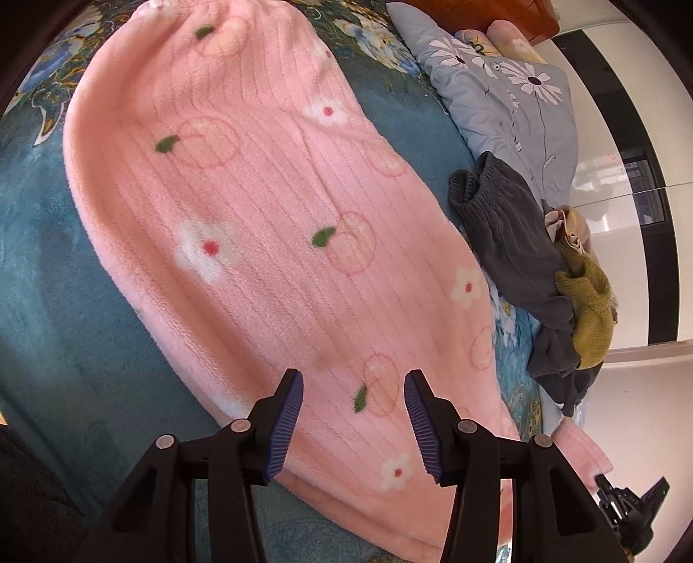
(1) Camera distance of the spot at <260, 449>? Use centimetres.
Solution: The camera is 6.7 centimetres from the spot at <260, 449>.
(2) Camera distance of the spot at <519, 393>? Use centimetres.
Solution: The camera is 37.8 centimetres from the spot at <519, 393>.
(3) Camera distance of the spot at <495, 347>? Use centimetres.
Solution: The camera is 33.2 centimetres from the spot at <495, 347>.
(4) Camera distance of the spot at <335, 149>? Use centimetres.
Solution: The camera is 16.7 centimetres from the spot at <335, 149>.
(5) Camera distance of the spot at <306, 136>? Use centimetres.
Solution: The camera is 15.8 centimetres from the spot at <306, 136>.
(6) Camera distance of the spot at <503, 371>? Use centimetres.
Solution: The camera is 34.3 centimetres from the spot at <503, 371>.
